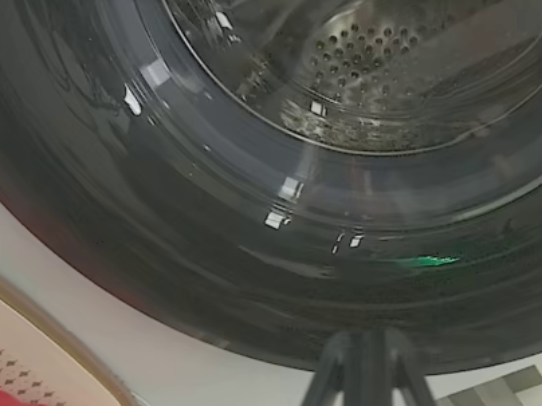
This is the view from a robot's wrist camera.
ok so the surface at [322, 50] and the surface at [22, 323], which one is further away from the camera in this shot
The surface at [22, 323]
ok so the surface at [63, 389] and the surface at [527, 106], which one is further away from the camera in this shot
The surface at [63, 389]
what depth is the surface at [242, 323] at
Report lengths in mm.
Approximately 415 millimeters
